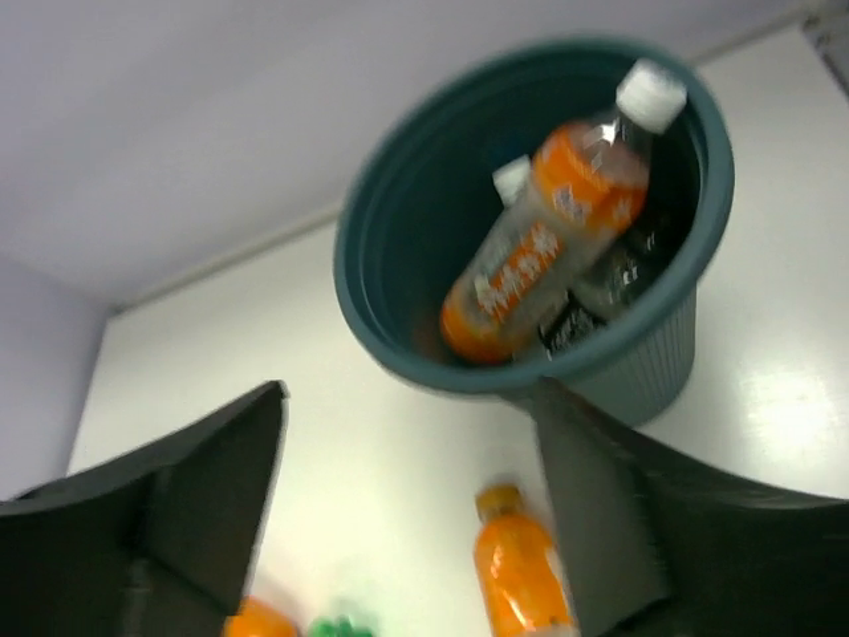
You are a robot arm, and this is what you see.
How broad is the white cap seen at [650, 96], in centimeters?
2.9 cm

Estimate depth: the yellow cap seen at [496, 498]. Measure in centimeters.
43.3 cm

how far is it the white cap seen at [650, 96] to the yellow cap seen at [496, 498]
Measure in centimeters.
32.0 cm

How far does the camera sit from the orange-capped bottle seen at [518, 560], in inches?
15.4 in

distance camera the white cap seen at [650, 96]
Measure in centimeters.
23.3 cm

